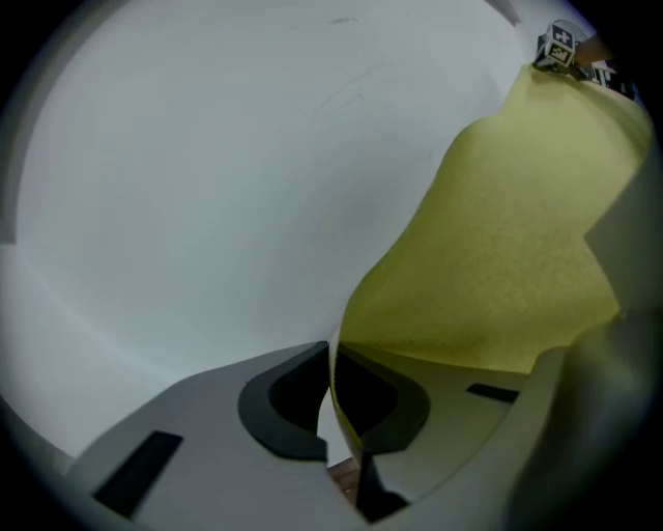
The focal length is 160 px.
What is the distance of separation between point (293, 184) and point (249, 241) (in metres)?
0.085

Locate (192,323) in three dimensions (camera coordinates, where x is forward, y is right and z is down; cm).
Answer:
(18.8, -20.8, 8.7)

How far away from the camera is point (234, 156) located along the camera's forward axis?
0.416 ft

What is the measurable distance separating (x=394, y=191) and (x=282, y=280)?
215 mm

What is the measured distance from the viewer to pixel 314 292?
248mm

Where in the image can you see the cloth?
(496, 259)

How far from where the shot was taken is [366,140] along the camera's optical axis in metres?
0.166

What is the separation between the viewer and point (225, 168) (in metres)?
0.129

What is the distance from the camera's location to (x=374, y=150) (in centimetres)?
17.6

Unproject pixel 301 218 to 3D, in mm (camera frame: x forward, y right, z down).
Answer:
(187, -32, -60)

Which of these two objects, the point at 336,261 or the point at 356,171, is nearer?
the point at 356,171

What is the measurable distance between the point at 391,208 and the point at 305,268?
0.534ft

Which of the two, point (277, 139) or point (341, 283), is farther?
point (341, 283)

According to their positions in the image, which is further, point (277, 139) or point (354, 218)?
point (354, 218)

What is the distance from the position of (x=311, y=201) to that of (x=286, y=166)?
0.050 m

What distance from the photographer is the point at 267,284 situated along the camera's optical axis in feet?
0.691

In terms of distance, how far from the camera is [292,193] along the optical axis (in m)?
0.169

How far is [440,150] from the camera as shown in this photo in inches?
8.20
